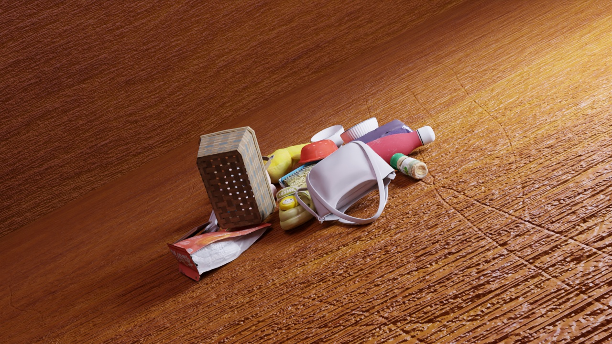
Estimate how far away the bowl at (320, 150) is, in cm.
127.4
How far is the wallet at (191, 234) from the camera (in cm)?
118.1
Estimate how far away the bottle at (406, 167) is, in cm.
100.1
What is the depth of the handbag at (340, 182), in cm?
97.0
